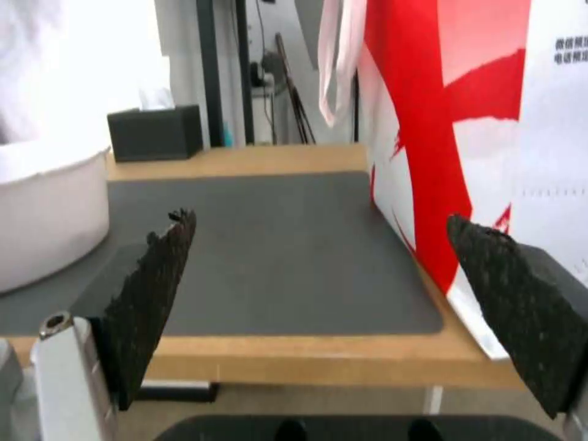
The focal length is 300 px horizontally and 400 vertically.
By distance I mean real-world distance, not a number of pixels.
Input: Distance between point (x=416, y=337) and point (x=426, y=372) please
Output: 2 centimetres
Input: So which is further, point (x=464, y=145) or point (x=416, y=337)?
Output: point (x=416, y=337)
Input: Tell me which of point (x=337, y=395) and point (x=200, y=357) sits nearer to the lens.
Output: point (x=200, y=357)
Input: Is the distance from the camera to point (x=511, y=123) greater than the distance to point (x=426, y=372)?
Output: no
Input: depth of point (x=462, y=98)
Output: 21 centimetres
